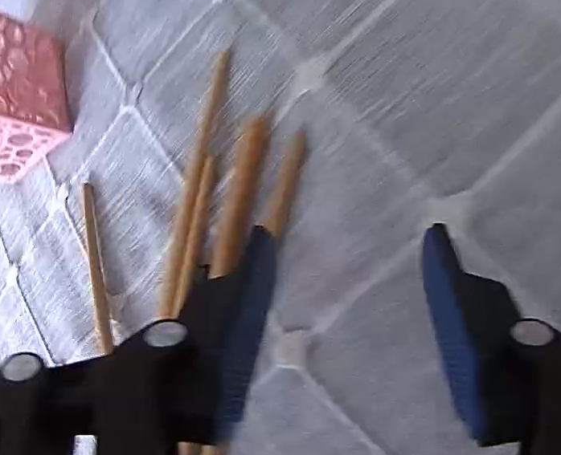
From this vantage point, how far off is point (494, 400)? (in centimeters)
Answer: Maybe 7.2 centimeters.
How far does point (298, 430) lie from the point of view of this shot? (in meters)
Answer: Roughly 0.175 meters from the viewpoint.
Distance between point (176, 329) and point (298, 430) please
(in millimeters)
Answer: That's roughly 109 millimeters.
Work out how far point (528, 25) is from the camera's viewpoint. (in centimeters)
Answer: Looks like 13.2 centimeters.
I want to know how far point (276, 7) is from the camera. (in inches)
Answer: The depth is 7.2 inches.
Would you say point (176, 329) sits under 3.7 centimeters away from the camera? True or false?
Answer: false
